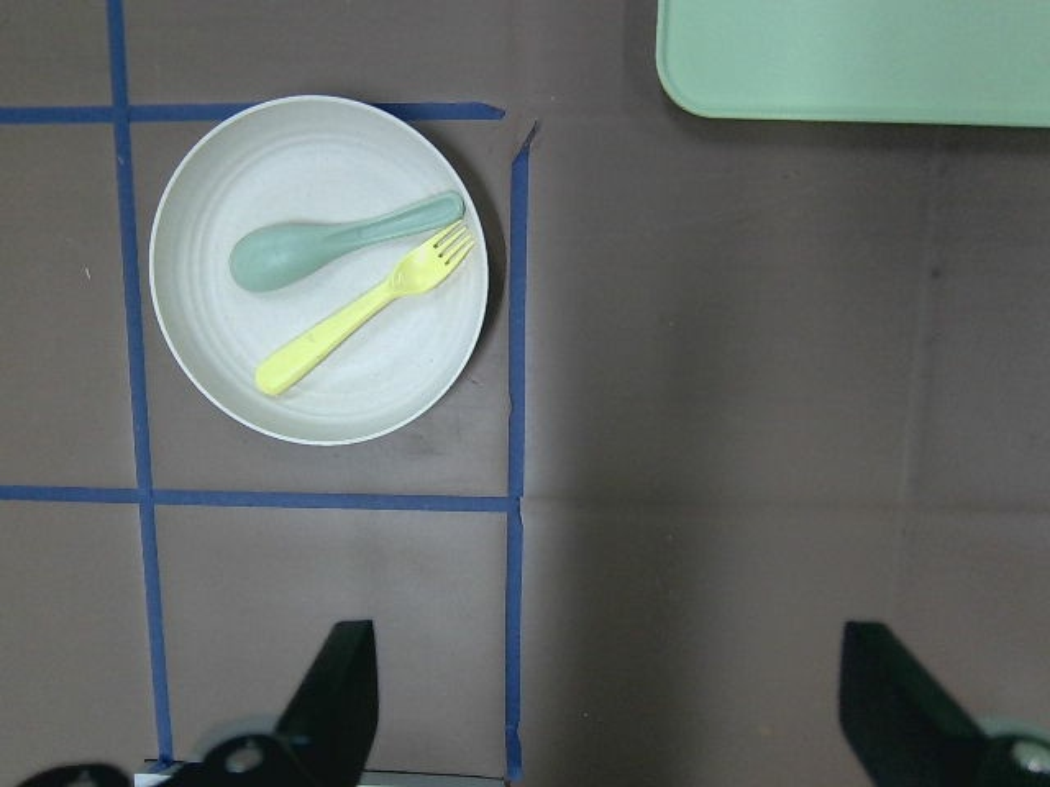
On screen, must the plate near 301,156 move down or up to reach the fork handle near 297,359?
Down
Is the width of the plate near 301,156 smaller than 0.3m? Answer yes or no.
Yes
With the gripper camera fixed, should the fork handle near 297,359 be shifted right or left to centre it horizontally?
Right
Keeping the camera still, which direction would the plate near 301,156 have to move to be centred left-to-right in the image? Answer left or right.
Right
